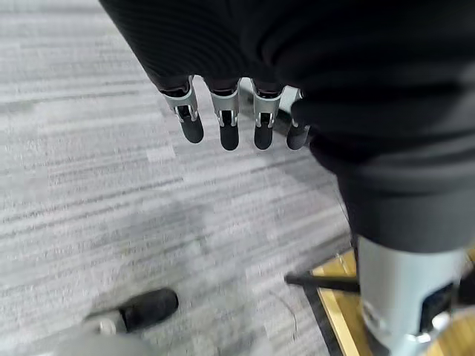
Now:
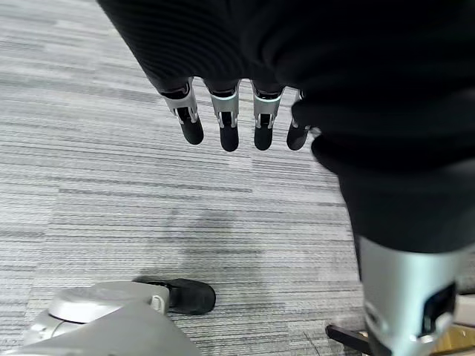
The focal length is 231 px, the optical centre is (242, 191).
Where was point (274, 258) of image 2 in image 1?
[224, 235]
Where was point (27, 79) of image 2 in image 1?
out of view
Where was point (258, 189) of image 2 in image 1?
[189, 175]
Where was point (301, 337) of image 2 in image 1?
[266, 295]
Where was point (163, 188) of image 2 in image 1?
[79, 207]
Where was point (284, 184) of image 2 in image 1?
[213, 161]
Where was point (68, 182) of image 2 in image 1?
out of view
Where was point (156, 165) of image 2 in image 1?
[60, 183]
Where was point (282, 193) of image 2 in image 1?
[213, 171]
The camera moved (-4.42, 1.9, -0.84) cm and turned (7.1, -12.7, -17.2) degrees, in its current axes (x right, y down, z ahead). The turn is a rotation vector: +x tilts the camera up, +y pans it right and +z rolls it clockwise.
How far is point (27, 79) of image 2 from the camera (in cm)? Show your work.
In image 1: out of view, so can't triangulate
Estimated depth ≈ 61.2 cm
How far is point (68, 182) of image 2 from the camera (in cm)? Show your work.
In image 1: out of view, so can't triangulate
Estimated depth ≈ 55.1 cm
